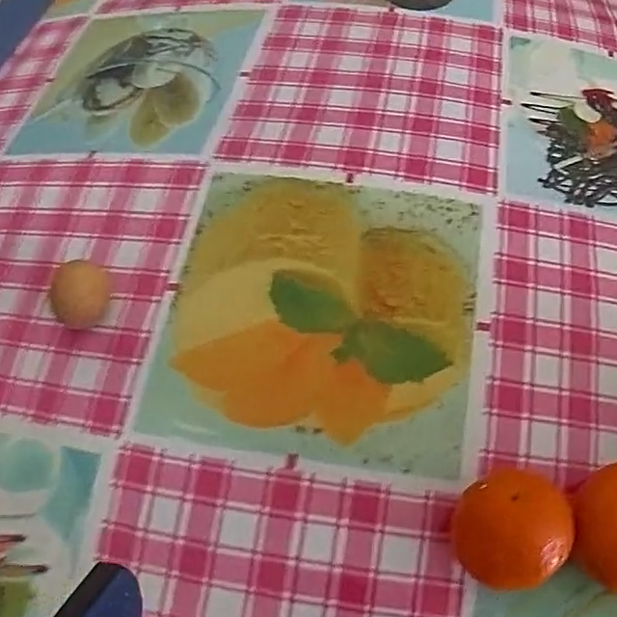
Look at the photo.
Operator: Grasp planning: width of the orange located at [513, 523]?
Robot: 1.4 in.
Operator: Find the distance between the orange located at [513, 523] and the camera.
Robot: 6.4 in.
